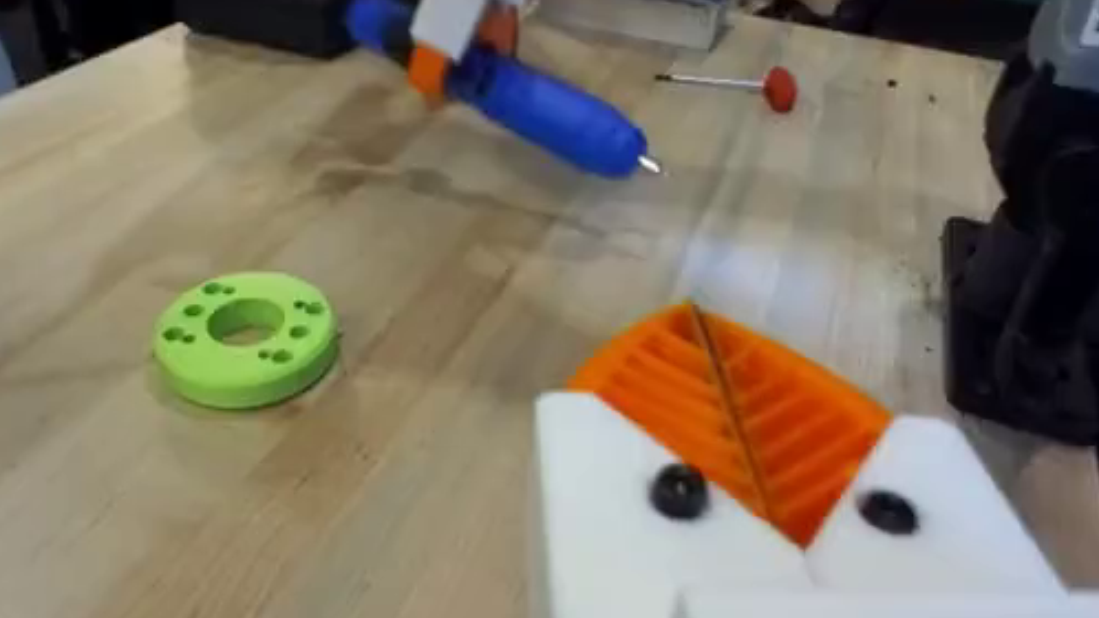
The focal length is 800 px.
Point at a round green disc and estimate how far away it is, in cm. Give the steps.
Location: (248, 329)
Opposite edges: (155, 339), (336, 339)
Size in pixels = 336 - 155 = 181 px
True size ≈ 8.7 cm
Distance from the camera = focal length × true size / size in pixels = 800 × 8.7 / 181 = 38.5 cm
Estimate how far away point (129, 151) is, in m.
0.576
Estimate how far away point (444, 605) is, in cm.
31.1
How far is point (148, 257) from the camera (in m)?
0.478
